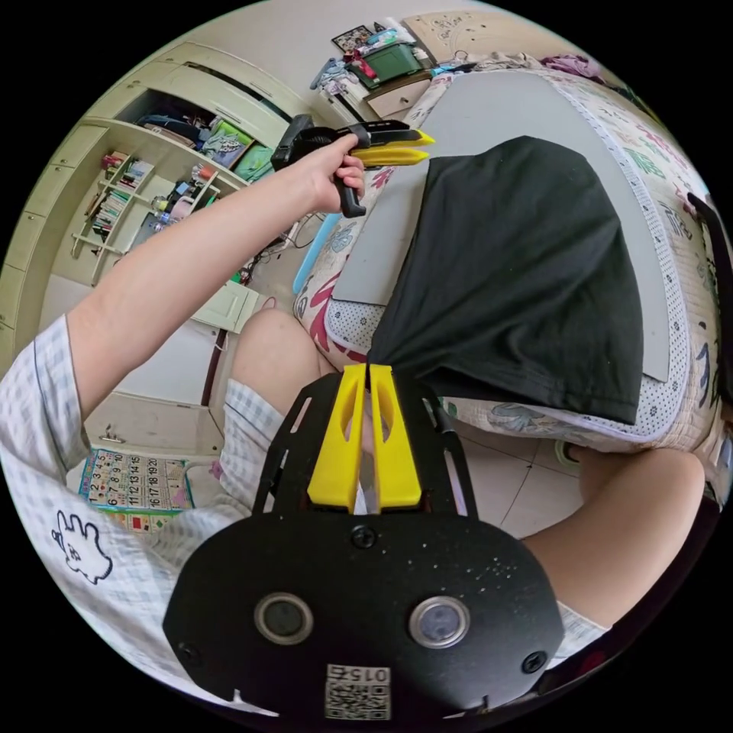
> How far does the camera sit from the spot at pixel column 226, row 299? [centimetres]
150.3 centimetres
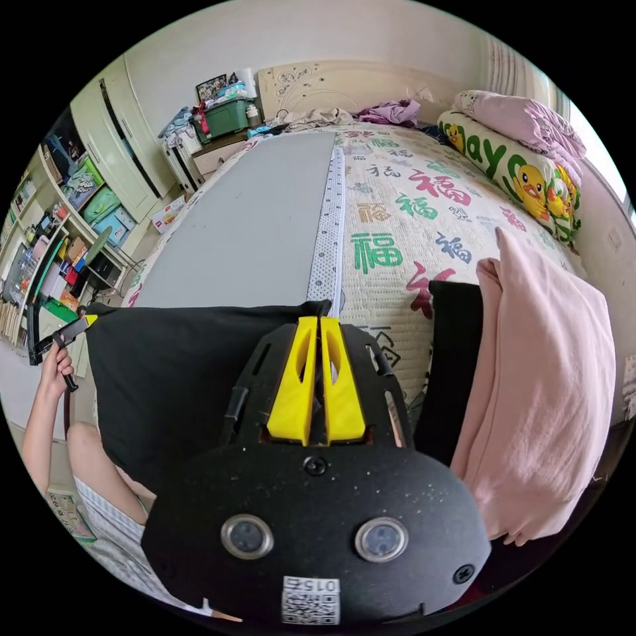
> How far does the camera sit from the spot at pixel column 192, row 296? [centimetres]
31.1 centimetres
